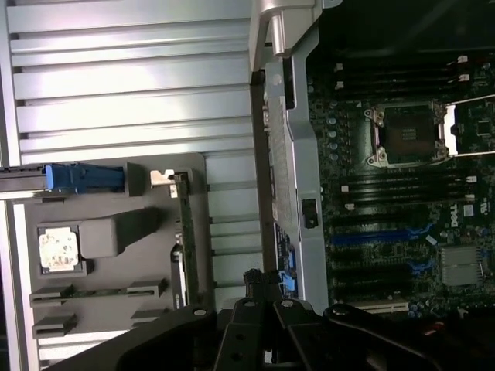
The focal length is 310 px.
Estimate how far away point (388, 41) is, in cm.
32.0
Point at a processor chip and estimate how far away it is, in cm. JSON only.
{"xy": [59, 249], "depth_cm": 34.6}
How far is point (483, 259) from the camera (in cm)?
36.0
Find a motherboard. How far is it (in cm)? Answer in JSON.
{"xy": [404, 127], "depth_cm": 35.2}
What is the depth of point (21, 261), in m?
0.369
